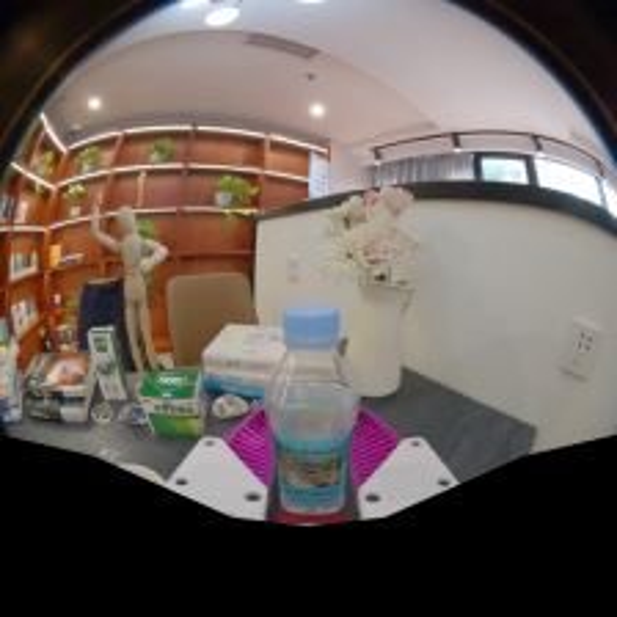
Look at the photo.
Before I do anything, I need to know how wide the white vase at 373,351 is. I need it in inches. 3.7
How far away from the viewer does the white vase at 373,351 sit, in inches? 15.7
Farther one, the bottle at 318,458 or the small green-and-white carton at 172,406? small green-and-white carton
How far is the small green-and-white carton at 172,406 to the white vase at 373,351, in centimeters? 32.5
